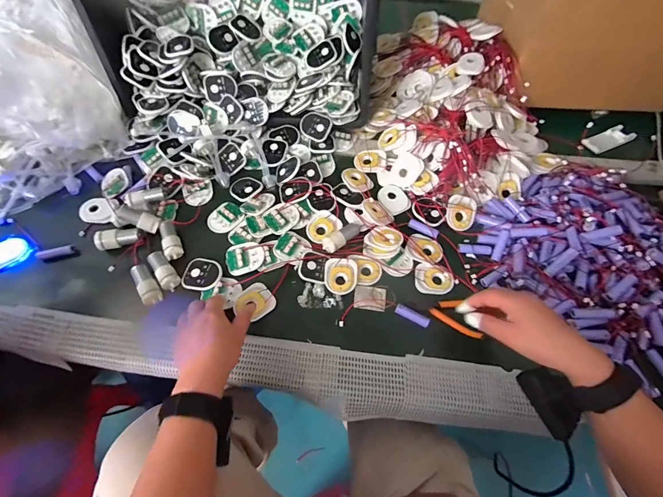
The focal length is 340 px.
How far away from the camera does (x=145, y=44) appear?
1.979ft

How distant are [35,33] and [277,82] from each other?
39.4cm

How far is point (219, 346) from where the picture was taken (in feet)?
1.242

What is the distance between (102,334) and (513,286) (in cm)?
59.7

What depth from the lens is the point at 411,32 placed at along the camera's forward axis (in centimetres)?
74.0

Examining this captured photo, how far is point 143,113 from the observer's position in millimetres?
619

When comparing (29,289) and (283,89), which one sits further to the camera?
(283,89)

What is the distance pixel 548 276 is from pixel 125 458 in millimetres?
589

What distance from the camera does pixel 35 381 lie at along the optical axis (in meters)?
0.643

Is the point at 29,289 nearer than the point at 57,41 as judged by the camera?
Yes

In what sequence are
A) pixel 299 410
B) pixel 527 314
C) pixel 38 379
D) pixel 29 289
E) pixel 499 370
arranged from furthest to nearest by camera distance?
1. pixel 299 410
2. pixel 38 379
3. pixel 29 289
4. pixel 499 370
5. pixel 527 314

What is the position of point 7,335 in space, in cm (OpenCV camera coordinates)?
(-44.6, 12.0, 46.6)

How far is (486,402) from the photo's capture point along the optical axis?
44.1 cm

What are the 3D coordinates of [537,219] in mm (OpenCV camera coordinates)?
(334, -47, 547)

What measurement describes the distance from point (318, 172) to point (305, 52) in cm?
23.3

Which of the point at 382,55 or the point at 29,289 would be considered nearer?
the point at 29,289

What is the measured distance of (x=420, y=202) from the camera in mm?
578

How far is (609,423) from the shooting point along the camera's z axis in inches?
13.25

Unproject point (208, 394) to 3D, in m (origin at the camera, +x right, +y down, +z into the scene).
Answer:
(-0.126, 0.149, 0.345)

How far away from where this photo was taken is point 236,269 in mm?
514

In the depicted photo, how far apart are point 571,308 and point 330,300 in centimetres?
34.3

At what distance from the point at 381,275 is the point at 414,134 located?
26.3 centimetres

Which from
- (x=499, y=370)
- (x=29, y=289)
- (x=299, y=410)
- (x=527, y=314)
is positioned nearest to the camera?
(x=527, y=314)
